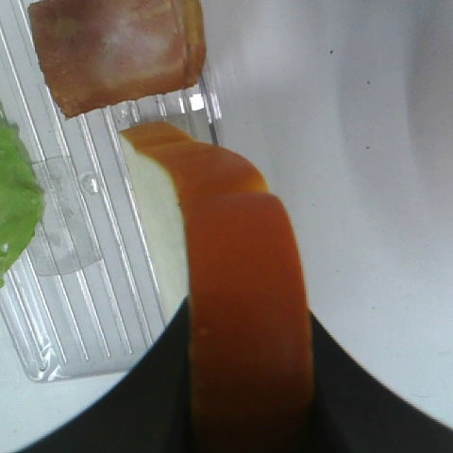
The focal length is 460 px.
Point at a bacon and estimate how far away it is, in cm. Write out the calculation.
Location: (107, 52)
Edge pixels: (39, 61), (203, 32)
Size in the image = sqrt((203 - 39)**2 + (61 - 32)**2) = 167 px
Real size ~ 6.1 cm
Distance = focal length * real size / size in the image = 460 * 6.1 / 167 = 16.8 cm
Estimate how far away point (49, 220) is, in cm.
20.5
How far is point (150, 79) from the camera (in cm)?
17.8
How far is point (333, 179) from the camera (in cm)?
19.2
